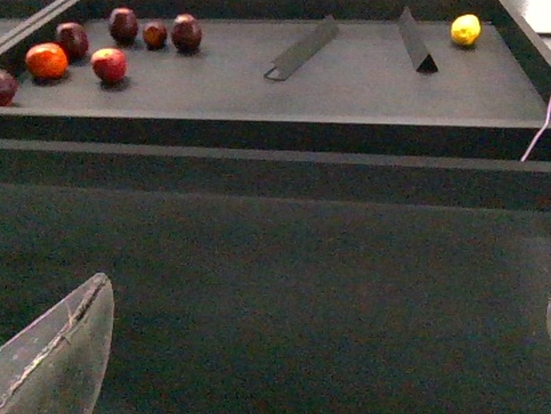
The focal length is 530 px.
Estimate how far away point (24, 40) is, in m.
1.216
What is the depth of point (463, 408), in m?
0.512
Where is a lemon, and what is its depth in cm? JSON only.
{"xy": [467, 25], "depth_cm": 125.0}
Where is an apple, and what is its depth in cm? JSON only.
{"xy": [107, 61], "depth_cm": 112.8}
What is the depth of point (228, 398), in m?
0.526
